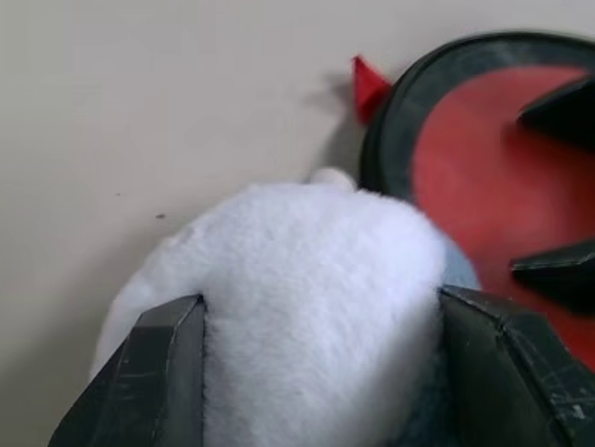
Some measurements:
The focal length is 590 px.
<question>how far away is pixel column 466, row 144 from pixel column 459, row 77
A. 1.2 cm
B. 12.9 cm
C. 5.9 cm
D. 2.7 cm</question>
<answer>D</answer>
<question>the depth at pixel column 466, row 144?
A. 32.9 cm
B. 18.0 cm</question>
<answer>B</answer>
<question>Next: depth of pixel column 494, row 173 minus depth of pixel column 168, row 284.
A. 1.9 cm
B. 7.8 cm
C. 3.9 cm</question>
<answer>B</answer>
